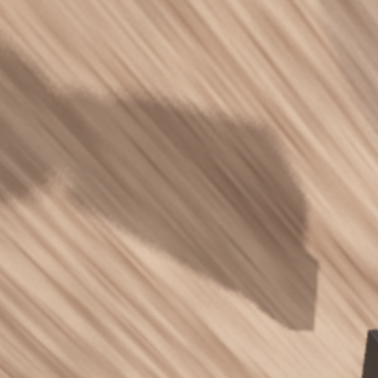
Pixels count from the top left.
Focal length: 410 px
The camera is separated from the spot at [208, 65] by 109 millimetres.
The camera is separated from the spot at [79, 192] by 116 millimetres.
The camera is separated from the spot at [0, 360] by 127 millimetres.
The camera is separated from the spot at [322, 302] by 120 millimetres.
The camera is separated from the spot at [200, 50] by 109 millimetres.
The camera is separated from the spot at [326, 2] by 106 millimetres.
